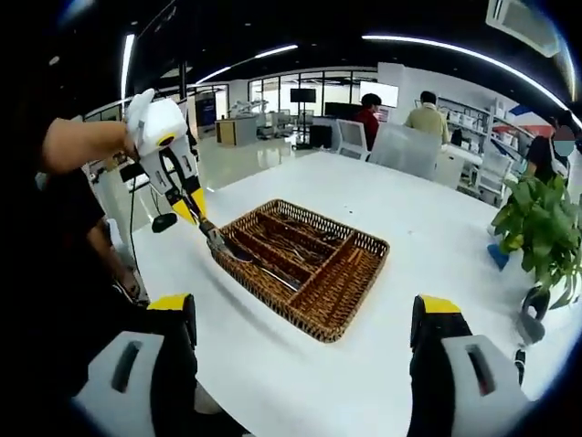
1. For the spot at pixel (307, 128) and the spot at pixel (436, 259), whose distance to the camera is larger?
[1] the spot at pixel (307, 128)
[2] the spot at pixel (436, 259)
1
2. For this image, is the camera closer to the spot at pixel (298, 158) or not, when compared with the spot at pixel (286, 189)?
[1] Yes
[2] No
2
3. For the spot at pixel (217, 334) and the spot at pixel (284, 239), whose distance to the camera is larger?
[1] the spot at pixel (284, 239)
[2] the spot at pixel (217, 334)
1
